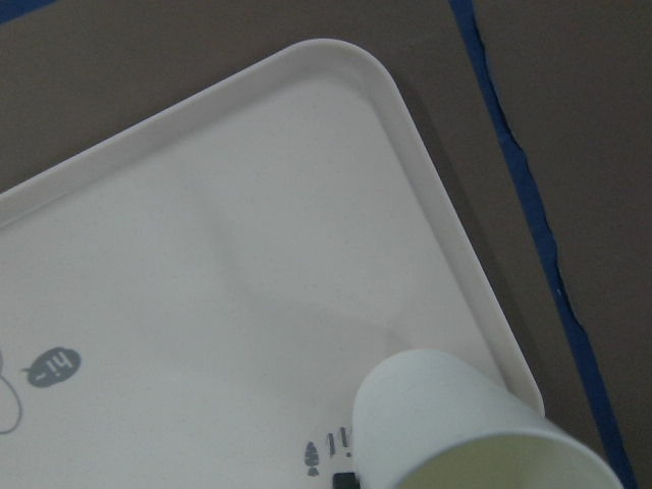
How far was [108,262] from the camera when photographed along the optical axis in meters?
0.22

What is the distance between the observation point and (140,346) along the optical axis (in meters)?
0.23

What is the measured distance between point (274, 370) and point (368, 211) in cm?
8.9

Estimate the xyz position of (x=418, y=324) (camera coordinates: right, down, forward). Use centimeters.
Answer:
(4.4, 3.7, 22.8)

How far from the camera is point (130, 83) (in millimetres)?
219

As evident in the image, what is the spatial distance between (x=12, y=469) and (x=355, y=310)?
7.31 inches

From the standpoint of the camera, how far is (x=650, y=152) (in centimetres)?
22.4

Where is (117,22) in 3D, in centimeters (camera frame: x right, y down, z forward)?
(-9.5, -10.3, 21.6)

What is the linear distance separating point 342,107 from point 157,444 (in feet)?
0.61

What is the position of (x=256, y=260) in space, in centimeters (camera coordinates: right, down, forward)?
(-3.3, 0.6, 22.5)

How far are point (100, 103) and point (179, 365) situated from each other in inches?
5.06

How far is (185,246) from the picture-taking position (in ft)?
0.73

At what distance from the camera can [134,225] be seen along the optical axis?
22.3 cm

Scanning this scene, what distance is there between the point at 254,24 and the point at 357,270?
12.3cm

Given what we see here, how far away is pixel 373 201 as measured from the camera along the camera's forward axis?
22.3 centimetres

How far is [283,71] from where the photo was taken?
21.5cm

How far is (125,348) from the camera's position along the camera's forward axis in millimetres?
227

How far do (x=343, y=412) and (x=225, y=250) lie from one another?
0.10 m
